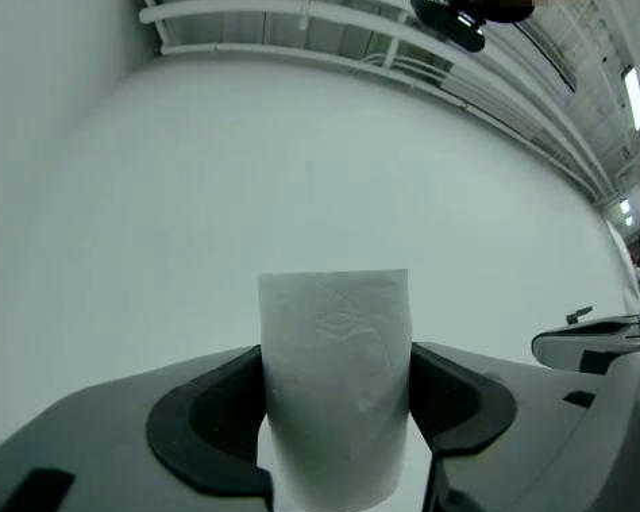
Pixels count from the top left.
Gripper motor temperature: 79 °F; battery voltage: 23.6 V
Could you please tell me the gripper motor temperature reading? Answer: The gripper motor temperature reading is 79 °F.
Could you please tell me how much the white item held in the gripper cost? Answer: Sorry, the photo can't show that.
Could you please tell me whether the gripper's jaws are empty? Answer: No, they aren't.
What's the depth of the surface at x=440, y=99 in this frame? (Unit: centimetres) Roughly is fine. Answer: 96
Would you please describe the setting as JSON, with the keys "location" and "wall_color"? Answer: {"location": "indoors", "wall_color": "white"}
